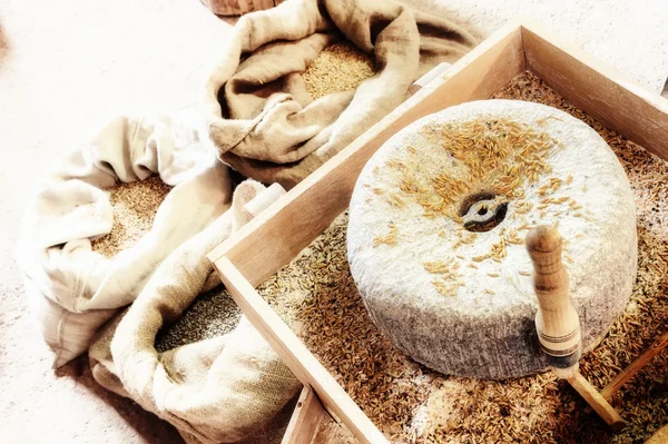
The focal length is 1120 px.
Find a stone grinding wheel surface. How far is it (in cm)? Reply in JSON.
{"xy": [490, 283], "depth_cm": 141.4}
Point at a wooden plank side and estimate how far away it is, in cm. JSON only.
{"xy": [351, 160], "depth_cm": 165.7}
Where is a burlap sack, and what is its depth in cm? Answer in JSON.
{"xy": [88, 216], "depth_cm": 201.4}
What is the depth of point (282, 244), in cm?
166.1
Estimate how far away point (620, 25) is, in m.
2.191
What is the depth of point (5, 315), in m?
2.171
